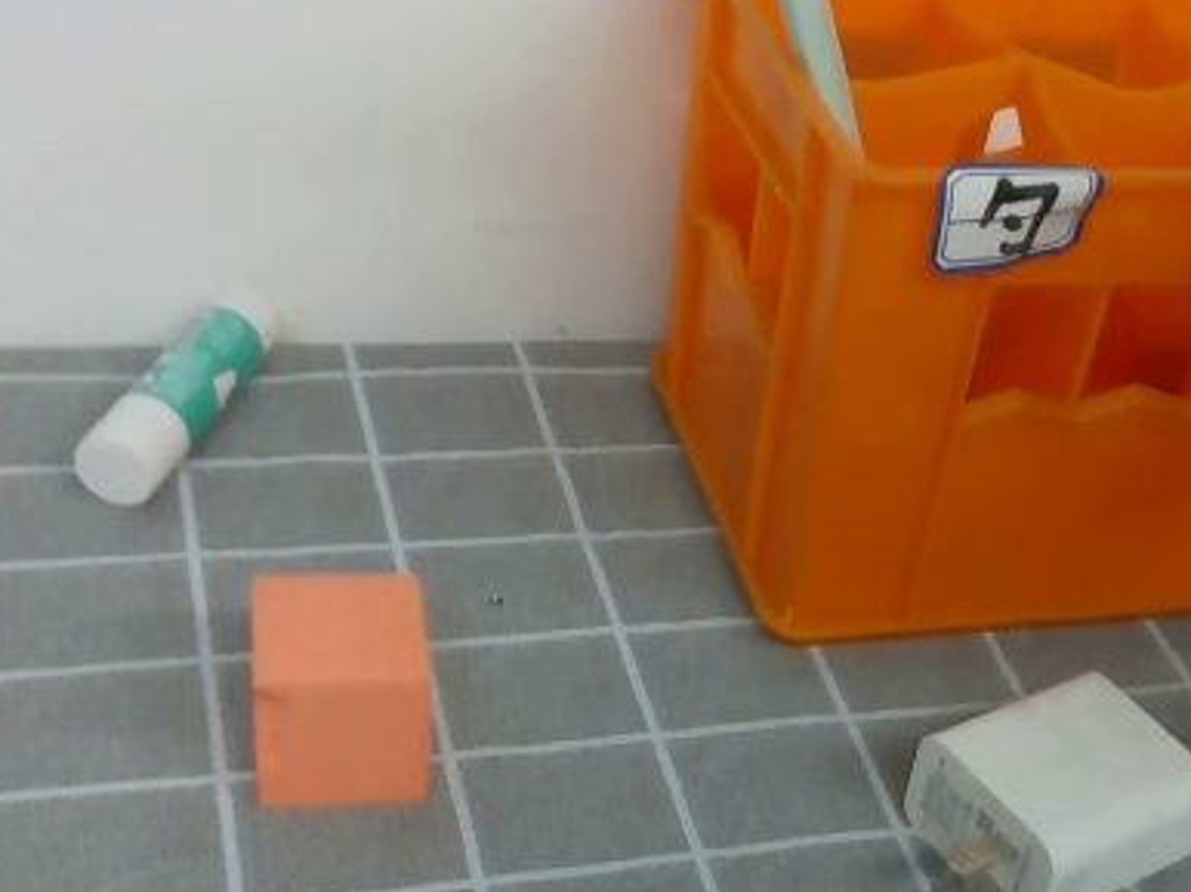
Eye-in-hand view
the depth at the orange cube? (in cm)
Its depth is about 39.7 centimetres.
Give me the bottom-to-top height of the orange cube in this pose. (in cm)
Its top is 3.8 centimetres up.
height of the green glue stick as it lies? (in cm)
It stands 2.0 centimetres high.
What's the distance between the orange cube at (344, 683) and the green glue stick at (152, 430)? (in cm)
The distance is about 13.2 centimetres.
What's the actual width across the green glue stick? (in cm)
Somewhere near 2.1 centimetres.
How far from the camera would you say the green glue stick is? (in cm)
The depth is 48.5 centimetres.
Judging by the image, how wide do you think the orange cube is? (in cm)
I'd estimate 3.7 centimetres.
